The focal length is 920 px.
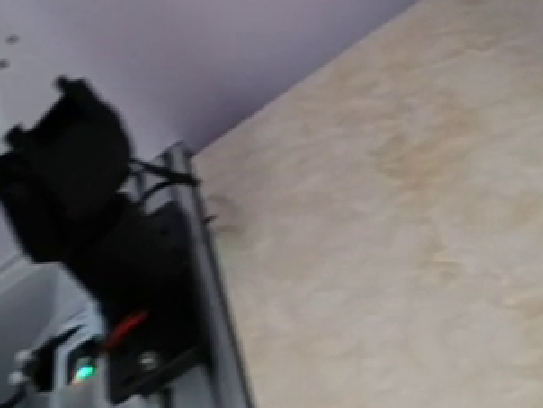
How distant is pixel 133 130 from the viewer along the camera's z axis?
0.78 m

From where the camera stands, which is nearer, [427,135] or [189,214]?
[427,135]

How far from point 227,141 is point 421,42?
0.17m

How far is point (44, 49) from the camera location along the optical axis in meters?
0.73

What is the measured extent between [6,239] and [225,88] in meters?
0.23

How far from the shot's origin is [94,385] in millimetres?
549

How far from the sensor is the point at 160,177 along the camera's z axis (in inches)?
27.53

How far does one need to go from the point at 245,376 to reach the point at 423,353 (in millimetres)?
107

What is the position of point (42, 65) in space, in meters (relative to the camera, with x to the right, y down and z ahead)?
(-0.130, -0.079, 0.508)

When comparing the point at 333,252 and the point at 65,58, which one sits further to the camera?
the point at 65,58

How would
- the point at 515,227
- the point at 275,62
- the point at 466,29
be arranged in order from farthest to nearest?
the point at 275,62 → the point at 466,29 → the point at 515,227

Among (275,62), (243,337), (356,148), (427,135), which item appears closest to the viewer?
(243,337)

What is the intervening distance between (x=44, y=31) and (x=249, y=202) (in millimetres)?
241

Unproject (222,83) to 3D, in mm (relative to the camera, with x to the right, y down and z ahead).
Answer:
(-42, -102, 770)

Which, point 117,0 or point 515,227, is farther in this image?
point 117,0

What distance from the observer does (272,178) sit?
0.64 metres

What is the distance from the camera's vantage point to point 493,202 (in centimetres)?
46.8

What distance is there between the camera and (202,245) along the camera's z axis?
2.006 ft

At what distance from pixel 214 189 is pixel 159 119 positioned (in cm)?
12.8

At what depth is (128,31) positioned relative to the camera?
0.74 metres

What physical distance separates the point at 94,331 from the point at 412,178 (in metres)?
0.24

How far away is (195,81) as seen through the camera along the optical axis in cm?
76.6

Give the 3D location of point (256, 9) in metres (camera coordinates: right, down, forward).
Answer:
(-0.012, -0.160, 0.747)
